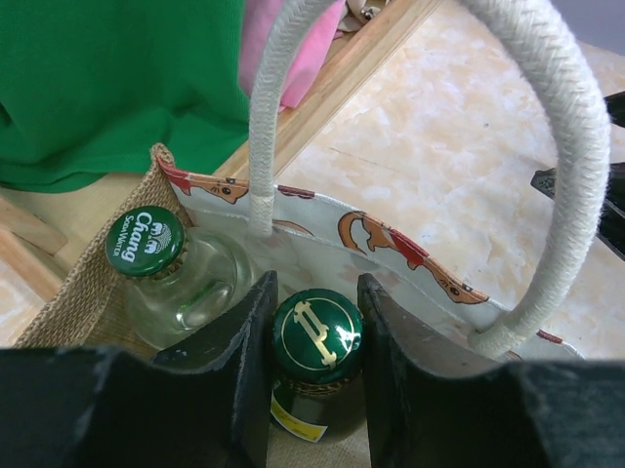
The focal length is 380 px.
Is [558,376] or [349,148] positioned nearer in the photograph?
[558,376]

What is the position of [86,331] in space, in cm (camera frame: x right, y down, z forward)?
(-9.8, 4.1, 16.0)

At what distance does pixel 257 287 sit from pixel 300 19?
0.266ft

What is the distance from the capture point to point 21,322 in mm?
284

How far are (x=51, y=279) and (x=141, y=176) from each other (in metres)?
0.12

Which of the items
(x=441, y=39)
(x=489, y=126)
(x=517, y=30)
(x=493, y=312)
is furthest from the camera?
(x=441, y=39)

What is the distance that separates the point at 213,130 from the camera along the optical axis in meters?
0.30

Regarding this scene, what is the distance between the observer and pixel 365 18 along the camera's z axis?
379 millimetres

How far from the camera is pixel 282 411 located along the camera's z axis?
151 mm

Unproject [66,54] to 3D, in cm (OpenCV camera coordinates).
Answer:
(-15.7, -11.3, 23.6)

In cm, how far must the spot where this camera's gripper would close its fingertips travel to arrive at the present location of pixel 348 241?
3.3

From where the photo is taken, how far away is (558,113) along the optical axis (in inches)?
2.85

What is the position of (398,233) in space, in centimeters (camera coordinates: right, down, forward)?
(3.3, 0.0, 15.4)

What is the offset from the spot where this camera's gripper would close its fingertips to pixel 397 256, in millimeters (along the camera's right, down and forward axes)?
(33, -10, 14)

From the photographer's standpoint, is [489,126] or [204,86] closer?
[204,86]

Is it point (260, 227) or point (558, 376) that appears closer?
point (558, 376)

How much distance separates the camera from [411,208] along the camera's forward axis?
32.5cm

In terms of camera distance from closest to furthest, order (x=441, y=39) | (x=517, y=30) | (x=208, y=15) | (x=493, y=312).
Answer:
(x=517, y=30) < (x=493, y=312) < (x=208, y=15) < (x=441, y=39)

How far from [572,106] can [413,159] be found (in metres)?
0.28

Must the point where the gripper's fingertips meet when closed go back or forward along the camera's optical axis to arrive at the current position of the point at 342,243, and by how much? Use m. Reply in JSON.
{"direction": "forward", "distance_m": 0.028}

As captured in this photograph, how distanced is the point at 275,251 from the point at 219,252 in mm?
38

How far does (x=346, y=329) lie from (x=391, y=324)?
0.01 m

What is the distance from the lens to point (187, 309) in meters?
0.16

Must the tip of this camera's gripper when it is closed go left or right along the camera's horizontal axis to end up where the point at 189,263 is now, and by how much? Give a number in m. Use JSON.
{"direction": "left", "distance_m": 0.048}

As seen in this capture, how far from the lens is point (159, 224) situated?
0.431 feet

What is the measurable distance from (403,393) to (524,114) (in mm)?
383

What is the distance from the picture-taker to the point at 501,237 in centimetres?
31.3
